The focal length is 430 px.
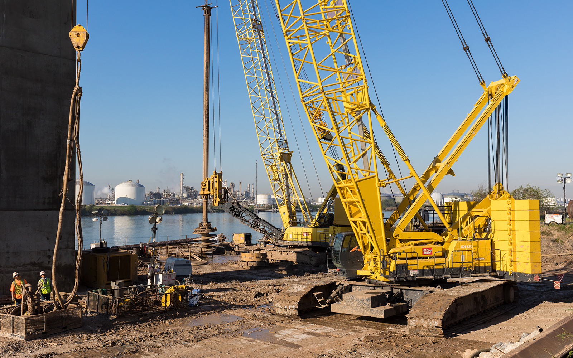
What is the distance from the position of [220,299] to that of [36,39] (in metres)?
11.7

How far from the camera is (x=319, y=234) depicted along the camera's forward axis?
27000mm

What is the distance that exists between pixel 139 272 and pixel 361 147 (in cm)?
1376

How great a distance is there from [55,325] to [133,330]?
191 centimetres

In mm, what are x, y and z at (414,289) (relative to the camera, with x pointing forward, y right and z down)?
(13062, 3846, 3318)

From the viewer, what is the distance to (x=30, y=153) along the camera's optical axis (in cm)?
1576

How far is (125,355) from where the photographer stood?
9.48 m

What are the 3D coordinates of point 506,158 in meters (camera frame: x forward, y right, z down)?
(16.45, 8.35, -0.80)

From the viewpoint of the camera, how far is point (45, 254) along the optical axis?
15.8 m

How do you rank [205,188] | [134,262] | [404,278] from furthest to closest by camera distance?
[205,188] > [134,262] > [404,278]

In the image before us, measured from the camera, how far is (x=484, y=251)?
13.9m

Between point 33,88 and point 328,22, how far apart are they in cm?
1099

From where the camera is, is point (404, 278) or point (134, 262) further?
point (134, 262)

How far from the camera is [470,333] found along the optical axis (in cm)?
1117

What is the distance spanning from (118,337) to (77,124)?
540 centimetres

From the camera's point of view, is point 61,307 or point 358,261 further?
point 358,261

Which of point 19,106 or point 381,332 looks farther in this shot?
point 19,106

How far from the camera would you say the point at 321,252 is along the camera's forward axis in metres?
26.9

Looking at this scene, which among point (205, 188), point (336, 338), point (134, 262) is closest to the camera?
point (336, 338)

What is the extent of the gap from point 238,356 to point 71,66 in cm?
1334

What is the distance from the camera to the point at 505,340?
10125mm

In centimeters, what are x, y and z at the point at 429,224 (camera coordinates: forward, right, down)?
(1808, 595, 189)

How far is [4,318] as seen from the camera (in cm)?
1088
